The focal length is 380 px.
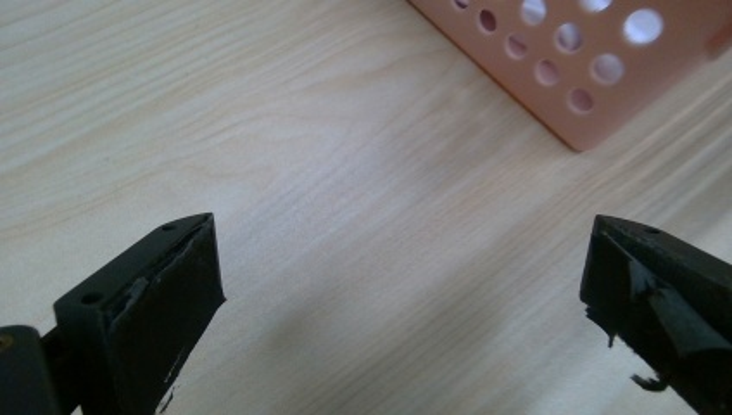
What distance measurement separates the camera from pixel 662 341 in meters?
0.067

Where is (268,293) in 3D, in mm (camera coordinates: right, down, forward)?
(-33, 28, 125)

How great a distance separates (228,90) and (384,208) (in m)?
0.082

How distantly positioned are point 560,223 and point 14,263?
192 mm

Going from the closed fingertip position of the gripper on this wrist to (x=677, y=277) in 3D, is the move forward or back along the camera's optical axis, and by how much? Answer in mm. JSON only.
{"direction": "back", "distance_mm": 49}

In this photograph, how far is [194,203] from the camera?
0.137m

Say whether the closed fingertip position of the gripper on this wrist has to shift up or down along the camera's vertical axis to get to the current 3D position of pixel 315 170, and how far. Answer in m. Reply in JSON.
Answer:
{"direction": "up", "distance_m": 0.022}

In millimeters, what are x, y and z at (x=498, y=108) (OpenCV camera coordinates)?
(54, -41, 153)

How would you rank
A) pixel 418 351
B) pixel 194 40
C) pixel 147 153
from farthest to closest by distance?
1. pixel 194 40
2. pixel 147 153
3. pixel 418 351

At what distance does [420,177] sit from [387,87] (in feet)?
0.141

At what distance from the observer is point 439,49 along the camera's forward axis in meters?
0.164

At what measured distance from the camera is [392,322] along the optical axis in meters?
0.122

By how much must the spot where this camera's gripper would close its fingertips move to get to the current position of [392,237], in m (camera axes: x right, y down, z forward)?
(0.000, 0.003, 0.019)

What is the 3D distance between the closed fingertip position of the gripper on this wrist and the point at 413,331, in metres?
0.034

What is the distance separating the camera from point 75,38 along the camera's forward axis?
0.166 meters

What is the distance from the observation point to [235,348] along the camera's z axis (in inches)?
4.67

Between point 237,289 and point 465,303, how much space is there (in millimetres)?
76

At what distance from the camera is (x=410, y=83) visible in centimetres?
15.7

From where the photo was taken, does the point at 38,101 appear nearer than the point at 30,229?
No

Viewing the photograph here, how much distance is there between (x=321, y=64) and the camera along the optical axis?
16.1cm

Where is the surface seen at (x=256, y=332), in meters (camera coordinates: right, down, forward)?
(-0.035, 0.040, 0.120)

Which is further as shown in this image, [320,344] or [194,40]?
[194,40]

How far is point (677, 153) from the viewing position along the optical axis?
146 millimetres

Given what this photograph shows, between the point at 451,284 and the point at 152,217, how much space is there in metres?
0.108

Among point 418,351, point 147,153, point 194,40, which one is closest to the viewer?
point 418,351

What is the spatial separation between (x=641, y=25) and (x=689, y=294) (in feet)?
0.244
